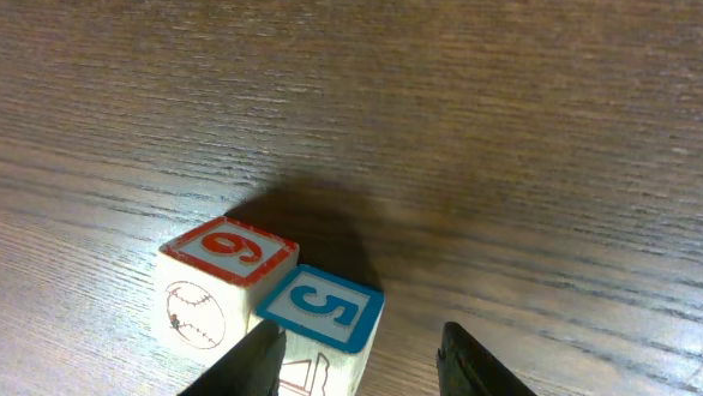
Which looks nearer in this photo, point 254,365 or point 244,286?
point 254,365

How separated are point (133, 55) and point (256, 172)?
5.4cm

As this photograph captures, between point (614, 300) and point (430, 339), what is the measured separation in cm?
5.1

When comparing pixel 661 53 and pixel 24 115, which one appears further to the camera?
pixel 24 115

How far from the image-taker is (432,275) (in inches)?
4.42

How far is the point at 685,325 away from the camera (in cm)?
9.4

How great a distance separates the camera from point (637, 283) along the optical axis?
0.095 meters

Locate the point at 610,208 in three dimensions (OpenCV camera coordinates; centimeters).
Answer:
(6.3, 0.2, 9.3)

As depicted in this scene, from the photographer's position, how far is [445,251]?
0.109 meters

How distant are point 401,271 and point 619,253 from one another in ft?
0.185

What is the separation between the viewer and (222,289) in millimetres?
99

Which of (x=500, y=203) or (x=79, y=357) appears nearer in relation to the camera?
(x=500, y=203)

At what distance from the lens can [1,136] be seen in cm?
15.4

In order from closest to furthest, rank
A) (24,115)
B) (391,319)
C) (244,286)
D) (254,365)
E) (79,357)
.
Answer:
(254,365)
(244,286)
(391,319)
(24,115)
(79,357)

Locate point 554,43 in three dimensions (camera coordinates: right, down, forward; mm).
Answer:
(46, -35, 87)

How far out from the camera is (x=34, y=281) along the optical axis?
17.4 centimetres

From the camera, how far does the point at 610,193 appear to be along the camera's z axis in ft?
0.301

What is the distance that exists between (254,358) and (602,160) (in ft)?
0.292

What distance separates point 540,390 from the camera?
112 millimetres

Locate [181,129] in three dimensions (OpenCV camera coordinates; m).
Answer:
(-0.055, -0.022, 0.126)

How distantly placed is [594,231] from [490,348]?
4.5 cm

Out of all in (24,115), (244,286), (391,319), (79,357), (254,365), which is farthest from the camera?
(79,357)

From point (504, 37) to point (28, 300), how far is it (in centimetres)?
22.1
